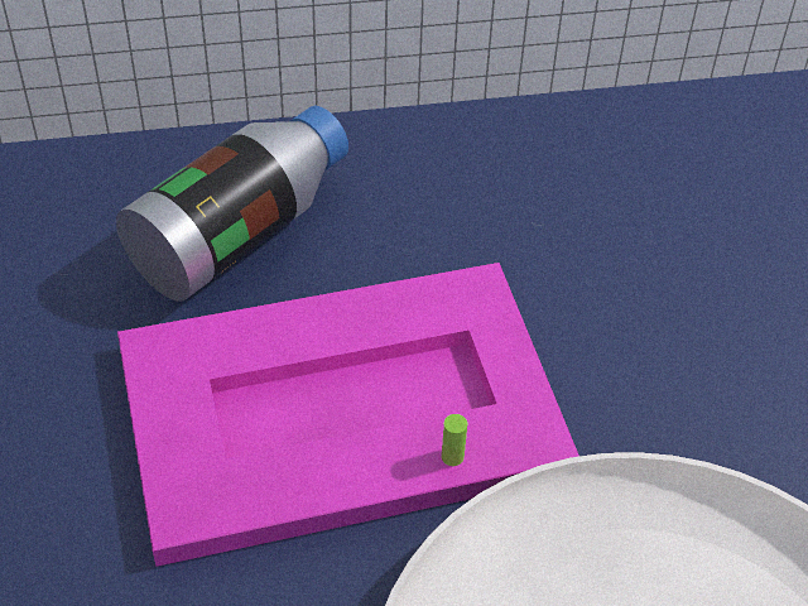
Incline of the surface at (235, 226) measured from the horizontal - 64°
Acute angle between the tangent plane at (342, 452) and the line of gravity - 90°
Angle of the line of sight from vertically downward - 40°
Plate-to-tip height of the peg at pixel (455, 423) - 24 mm
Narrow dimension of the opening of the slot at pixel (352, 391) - 42 mm
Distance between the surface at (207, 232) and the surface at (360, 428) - 112 mm
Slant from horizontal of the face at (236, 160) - 6°
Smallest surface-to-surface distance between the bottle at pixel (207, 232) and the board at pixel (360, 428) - 11 mm
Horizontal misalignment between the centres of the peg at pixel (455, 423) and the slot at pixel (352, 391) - 54 mm
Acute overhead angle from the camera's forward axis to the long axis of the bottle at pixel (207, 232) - 40°
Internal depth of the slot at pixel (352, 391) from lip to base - 10 mm
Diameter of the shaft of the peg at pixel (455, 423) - 10 mm
